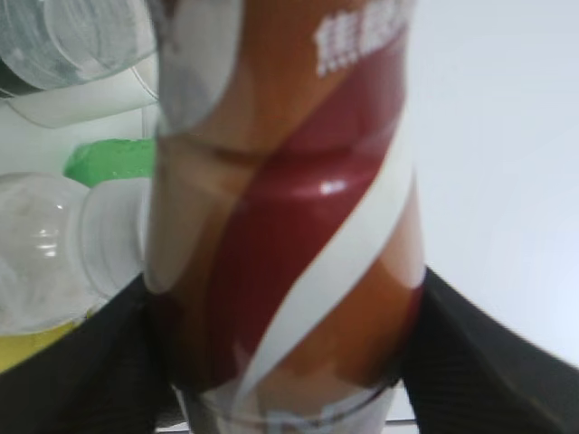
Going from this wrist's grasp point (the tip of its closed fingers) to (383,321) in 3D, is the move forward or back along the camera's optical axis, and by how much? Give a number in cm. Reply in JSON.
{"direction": "back", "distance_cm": 4.1}

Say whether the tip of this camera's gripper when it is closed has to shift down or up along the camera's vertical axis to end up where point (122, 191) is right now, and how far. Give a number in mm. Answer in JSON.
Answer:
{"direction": "up", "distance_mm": 28}

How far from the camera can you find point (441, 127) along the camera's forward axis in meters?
0.457

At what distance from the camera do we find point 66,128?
12.86 inches

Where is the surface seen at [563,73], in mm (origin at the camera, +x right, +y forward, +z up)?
(267, 439, 125)

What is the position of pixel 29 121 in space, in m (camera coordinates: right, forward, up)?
(-0.169, 0.290, 0.051)

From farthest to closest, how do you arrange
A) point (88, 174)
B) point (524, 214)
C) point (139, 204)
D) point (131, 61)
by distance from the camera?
point (524, 214) → point (88, 174) → point (131, 61) → point (139, 204)

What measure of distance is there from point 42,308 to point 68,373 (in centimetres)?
8.6

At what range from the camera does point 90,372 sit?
0.232ft

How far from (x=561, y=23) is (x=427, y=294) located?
1.491 feet

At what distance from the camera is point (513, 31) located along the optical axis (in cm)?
44.1

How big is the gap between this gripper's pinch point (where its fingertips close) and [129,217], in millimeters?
52

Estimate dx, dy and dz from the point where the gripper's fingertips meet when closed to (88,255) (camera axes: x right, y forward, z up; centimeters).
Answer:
(-5.9, 1.2, 0.9)

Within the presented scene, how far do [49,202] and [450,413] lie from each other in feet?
0.408

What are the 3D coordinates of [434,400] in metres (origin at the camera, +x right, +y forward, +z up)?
(0.029, 0.092, -0.041)

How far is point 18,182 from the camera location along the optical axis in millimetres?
142

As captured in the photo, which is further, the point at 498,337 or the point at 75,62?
the point at 75,62

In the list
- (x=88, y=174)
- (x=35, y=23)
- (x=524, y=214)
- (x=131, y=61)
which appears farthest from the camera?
(x=524, y=214)

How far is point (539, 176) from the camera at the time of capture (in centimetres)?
45.2

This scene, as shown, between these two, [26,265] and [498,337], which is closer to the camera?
[498,337]

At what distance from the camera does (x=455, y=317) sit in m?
0.087

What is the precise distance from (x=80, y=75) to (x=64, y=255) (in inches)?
3.63

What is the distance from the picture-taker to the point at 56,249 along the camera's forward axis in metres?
0.135

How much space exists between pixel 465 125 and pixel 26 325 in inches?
16.68

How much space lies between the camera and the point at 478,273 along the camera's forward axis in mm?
472

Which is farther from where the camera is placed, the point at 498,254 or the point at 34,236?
the point at 498,254

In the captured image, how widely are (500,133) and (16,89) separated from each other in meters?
0.421
